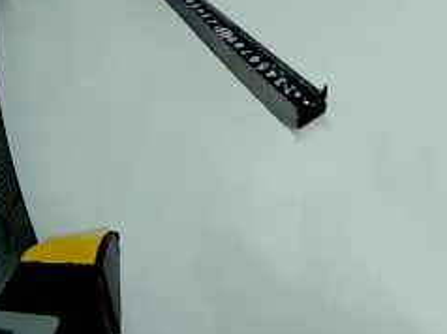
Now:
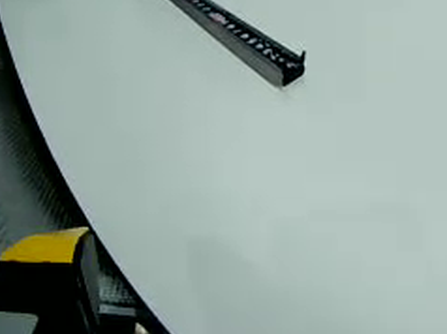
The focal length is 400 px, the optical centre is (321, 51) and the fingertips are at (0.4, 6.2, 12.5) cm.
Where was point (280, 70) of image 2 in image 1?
[295, 108]
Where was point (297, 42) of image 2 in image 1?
[317, 73]
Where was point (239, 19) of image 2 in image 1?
[249, 37]
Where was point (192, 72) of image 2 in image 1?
[189, 102]
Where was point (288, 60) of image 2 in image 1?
[305, 96]
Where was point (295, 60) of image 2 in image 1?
[315, 97]
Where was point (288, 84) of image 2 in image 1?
[304, 126]
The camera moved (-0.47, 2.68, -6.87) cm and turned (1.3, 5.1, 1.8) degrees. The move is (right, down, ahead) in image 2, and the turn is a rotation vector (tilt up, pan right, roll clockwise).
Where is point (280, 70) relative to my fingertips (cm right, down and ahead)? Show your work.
In image 1: (295, 108)
Lens distortion: small
Without the rotation = (295, 108) rotated by (-1.3, -5.1, -1.8) degrees = (261, 119)
Shift in y = 119 - 70 = 49 px
Pixels from centre = 119 - 51 = 68 px
Depth = (focal length * move down - pixels from centre * move ahead) / shift = (400 * 2.68 - 68 * (-6.87)) / 49 = (1072 - (-467.16)) / 49 = 1539.16 / 49 = 31.4 cm
Right of the camera = (x - centre x) * depth / focal length = (280 - 321) * 31.4 / 400 = -3.2 cm
Down from the camera = (y - centre y) * depth / focal length = (70 - 51) * 31.4 / 400 = 1.5 cm
From the fingertips = (right, down, depth) - fingertips = (-3.2, 1.5, 31.4) - (0.4, 6.2, 12.5) = (-3.6, -4.7, 18.9) cm
Between the fingers? no
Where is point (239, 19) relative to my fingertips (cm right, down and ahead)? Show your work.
In image 1: (249, 37)
Lens distortion: small
Without the rotation = (249, 37) rotated by (-1.3, -5.1, -1.8) degrees = (211, 49)
Shift in y = 49 - 19 = 30 px
Pixels from centre = 49 - 51 = -2 px
Depth = (focal length * move down - pixels from centre * move ahead) / shift = (400 * 2.68 - (-2) * (-6.87)) / 30 = (1072 - 13.74) / 30 = 1058.26 / 30 = 35.3 cm
Right of the camera ~ -7.4 cm
Down from the camera ~ -2.9 cm
From the fingertips = (right, down, depth) - fingertips = (-7.4, -2.9, 35.3) - (0.4, 6.2, 12.5) = (-7.8, -9.1, 22.8) cm
Between the fingers? no
